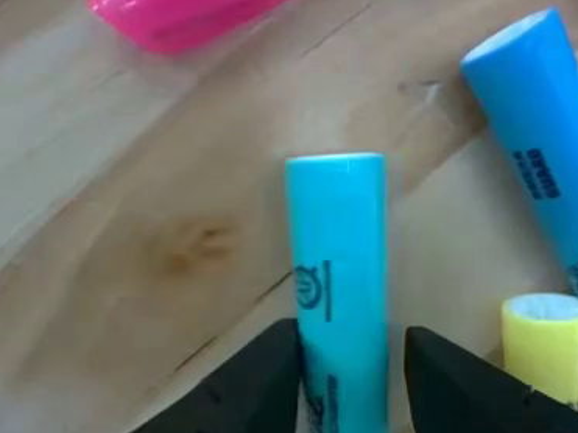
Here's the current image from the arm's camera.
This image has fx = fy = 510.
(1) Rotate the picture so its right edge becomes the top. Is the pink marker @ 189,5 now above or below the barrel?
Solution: Below
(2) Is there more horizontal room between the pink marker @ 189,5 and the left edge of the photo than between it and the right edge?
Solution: No
